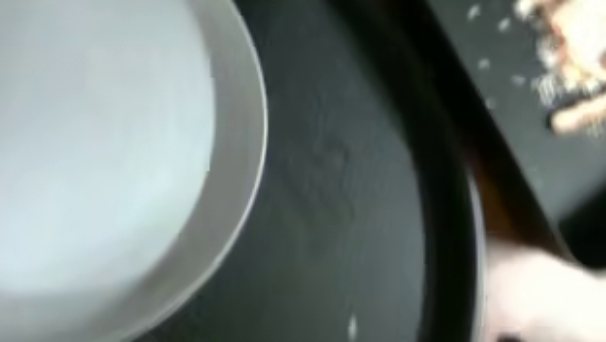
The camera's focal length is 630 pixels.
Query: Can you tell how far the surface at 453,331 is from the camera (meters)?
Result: 0.306 m.
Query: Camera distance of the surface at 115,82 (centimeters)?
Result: 27.4 cm.
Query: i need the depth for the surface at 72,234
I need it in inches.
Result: 10.6 in.
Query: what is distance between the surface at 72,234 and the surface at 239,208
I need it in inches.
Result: 2.8 in.
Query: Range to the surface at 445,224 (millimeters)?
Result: 312 mm.
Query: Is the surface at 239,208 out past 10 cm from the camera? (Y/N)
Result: Y.
